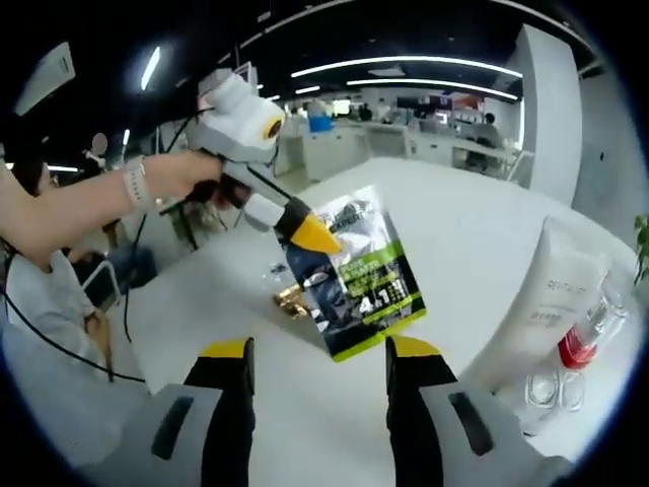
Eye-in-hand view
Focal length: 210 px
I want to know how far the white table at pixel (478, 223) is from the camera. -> I'd estimate 40.0 cm.
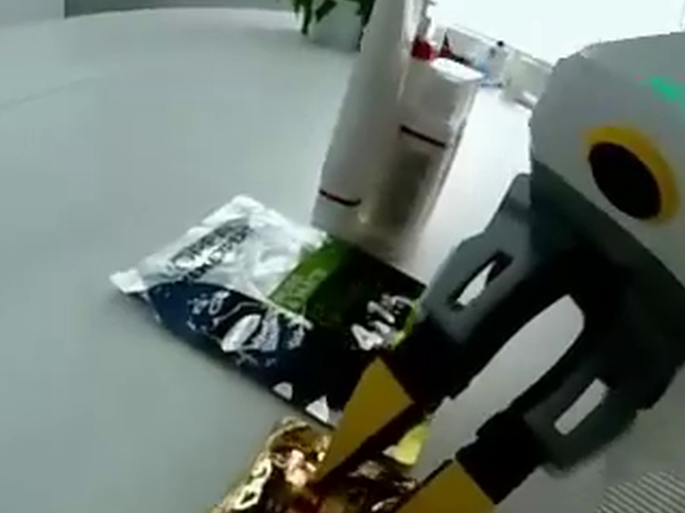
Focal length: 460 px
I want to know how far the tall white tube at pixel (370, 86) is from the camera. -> I'd estimate 22.5 cm.
